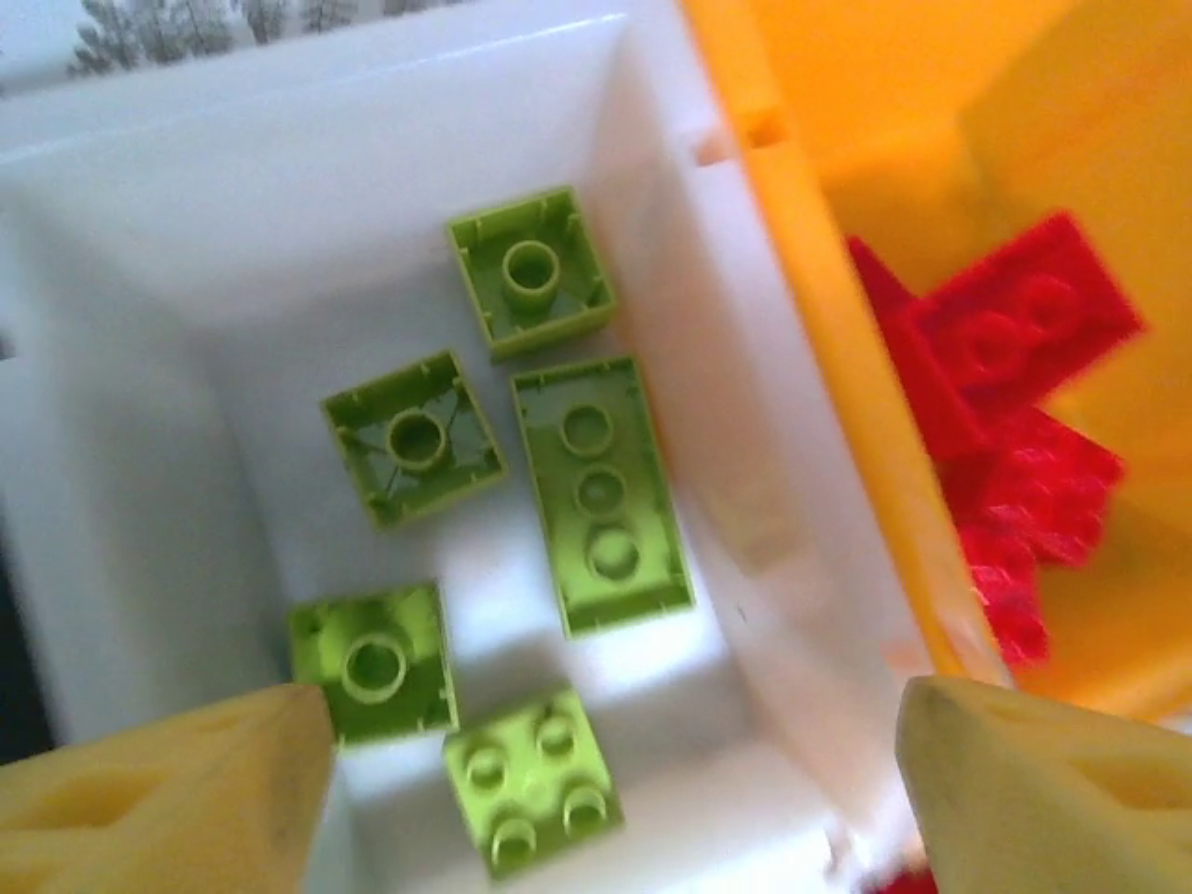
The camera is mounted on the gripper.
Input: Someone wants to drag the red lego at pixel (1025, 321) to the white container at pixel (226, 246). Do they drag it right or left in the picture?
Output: left
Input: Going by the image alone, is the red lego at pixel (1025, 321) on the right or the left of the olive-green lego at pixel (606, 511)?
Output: right
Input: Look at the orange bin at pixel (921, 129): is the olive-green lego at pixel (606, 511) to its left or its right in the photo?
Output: left
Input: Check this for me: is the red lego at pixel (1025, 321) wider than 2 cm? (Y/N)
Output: Y
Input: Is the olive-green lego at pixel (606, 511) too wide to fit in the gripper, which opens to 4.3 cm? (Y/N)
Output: N
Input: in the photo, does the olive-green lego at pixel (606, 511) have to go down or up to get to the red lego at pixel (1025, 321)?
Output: up
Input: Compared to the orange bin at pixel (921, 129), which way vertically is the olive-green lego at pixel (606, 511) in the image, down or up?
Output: down
